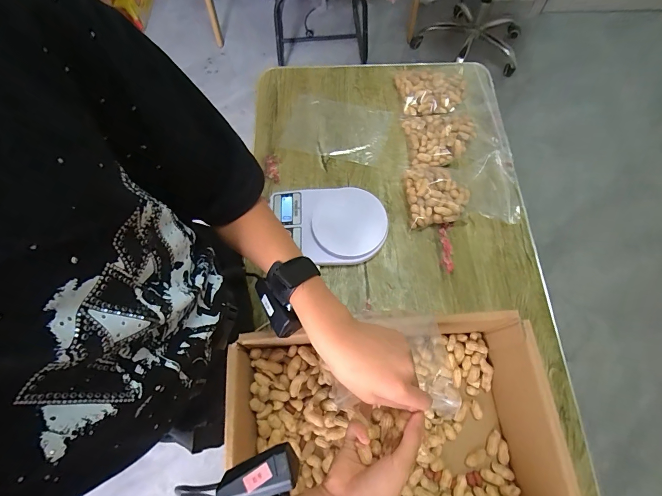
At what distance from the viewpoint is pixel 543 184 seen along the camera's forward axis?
156.9 cm

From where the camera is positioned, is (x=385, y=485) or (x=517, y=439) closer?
(x=385, y=485)

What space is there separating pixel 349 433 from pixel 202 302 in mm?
202

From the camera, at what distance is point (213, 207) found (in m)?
0.370

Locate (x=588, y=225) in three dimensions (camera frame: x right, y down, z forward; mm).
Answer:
(1091, -95, 1455)

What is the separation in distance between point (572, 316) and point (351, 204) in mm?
1172

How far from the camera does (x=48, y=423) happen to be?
0.205m

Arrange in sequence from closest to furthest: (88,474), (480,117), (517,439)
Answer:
(88,474)
(517,439)
(480,117)

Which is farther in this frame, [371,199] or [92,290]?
[371,199]

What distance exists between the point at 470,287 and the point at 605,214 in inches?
49.48

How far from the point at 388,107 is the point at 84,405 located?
0.752m

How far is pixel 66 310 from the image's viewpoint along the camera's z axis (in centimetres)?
19.8

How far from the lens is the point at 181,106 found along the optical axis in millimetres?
286

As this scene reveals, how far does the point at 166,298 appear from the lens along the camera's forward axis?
284 millimetres

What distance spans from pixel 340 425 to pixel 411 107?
25.35 inches

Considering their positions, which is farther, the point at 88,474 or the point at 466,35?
the point at 466,35

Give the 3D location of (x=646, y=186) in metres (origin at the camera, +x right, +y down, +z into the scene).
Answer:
(1.352, -0.263, 1.471)

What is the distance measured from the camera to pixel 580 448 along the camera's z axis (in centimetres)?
52.8

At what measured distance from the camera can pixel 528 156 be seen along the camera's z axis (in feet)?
5.338

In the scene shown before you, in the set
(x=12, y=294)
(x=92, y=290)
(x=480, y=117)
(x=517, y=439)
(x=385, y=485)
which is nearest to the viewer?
(x=12, y=294)

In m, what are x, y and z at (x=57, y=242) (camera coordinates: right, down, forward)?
(-0.143, -0.003, 0.180)

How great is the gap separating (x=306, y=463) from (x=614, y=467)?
51.17 inches

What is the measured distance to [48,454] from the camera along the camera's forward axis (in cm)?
19.9
